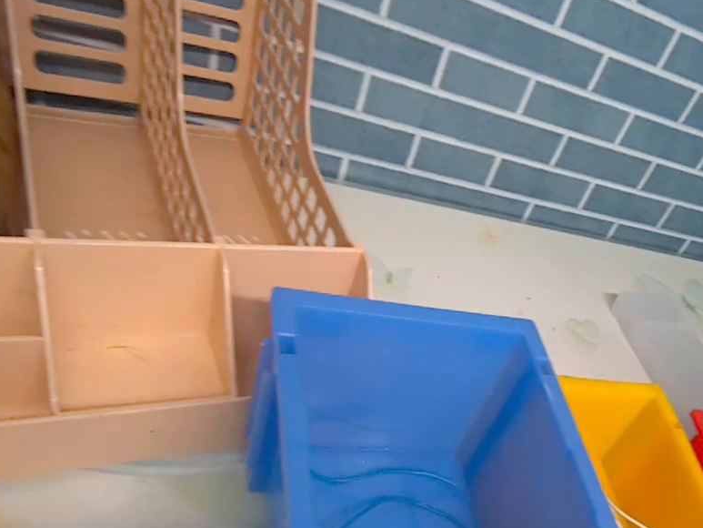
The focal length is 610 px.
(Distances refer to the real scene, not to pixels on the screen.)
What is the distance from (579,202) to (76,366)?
1.768ft

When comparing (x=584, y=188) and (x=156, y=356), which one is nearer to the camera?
(x=156, y=356)

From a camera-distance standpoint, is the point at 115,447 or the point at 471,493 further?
the point at 471,493

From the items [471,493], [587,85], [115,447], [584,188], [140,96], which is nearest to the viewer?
[115,447]

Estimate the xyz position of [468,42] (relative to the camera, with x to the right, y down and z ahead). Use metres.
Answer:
(0.110, -0.182, 0.577)

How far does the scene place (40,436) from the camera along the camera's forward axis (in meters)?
0.323

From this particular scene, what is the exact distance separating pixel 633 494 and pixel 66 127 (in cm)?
49.6

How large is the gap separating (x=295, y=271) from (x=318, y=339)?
0.063 metres

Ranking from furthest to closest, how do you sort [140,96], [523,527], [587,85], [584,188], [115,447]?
[584,188]
[587,85]
[140,96]
[115,447]
[523,527]

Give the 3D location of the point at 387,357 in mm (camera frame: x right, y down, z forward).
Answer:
(22, 50, 341)

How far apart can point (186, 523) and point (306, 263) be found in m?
0.148

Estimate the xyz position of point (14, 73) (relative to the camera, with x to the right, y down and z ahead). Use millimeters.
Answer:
(-210, -110, 491)

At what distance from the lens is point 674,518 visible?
34.5cm

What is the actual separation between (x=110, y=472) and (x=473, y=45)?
1.431 feet

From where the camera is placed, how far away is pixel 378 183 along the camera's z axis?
0.659 m

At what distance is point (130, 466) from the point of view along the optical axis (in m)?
0.355

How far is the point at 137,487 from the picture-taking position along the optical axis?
1.139 feet

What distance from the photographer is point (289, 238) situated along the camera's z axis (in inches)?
19.78

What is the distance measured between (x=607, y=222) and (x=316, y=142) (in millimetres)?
352

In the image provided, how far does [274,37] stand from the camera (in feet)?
1.680

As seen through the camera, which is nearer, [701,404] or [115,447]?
[115,447]

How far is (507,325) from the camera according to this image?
1.123ft

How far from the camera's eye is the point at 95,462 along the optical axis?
1.141 feet
